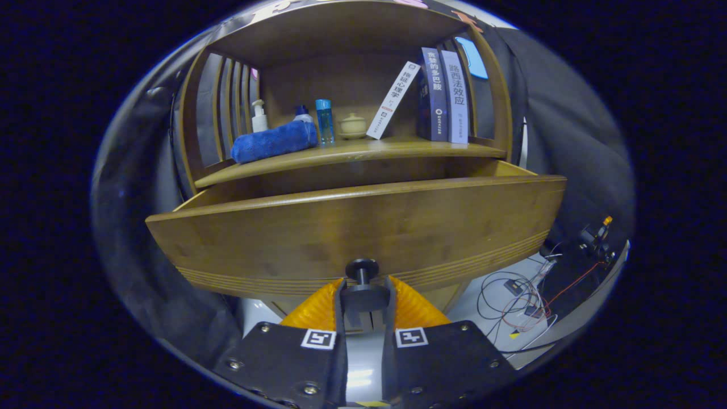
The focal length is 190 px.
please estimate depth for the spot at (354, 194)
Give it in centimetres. around 11.6 cm
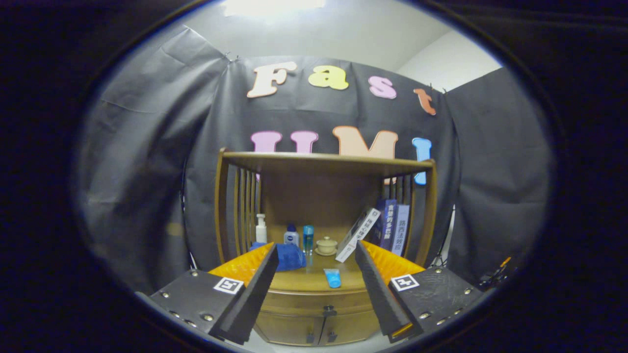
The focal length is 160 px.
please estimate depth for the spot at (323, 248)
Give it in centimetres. around 55.7 cm
